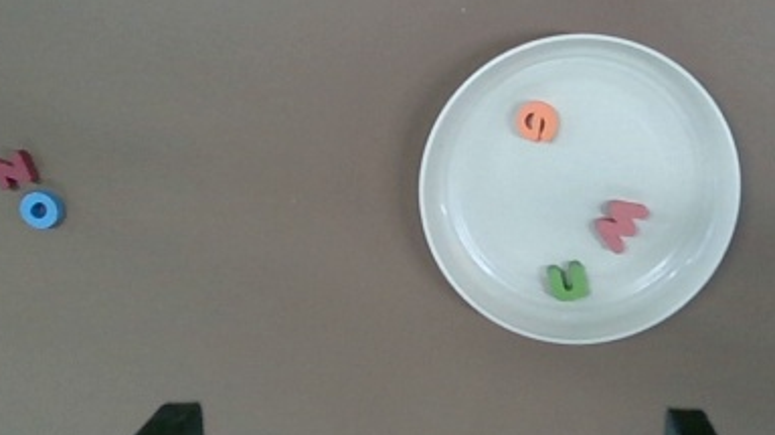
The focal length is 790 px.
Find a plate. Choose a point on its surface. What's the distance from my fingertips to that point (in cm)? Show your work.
Where the fingertips would meet: at (441, 425), depth ≈ 16.4 cm
Plate: at (512, 203), depth ≈ 50.6 cm
Forward = object depth − fingertip depth = 50.6 − 16.4 = 34.2 cm
Right of the fingertips ≈ 2.4 cm
Down from the fingertips ≈ -1.9 cm
Straight-line distance = √(forward² + right² + down²) = √(34.2² + 2.4² + (-1.9)²) = 34.3 cm
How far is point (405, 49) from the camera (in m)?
0.494
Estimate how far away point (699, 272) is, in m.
0.495
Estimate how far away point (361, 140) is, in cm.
50.6
